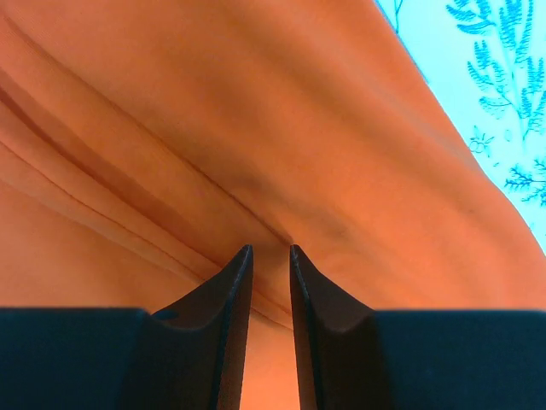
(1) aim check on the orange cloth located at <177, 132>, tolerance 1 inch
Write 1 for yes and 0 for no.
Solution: 0
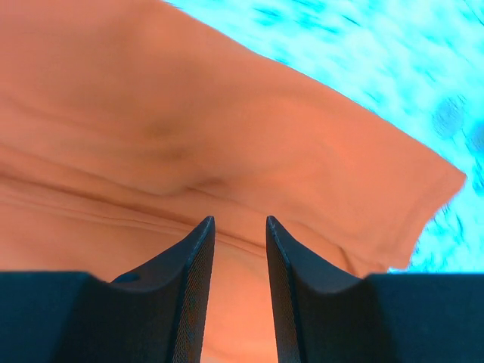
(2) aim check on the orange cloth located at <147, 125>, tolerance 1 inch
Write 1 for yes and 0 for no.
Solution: 0
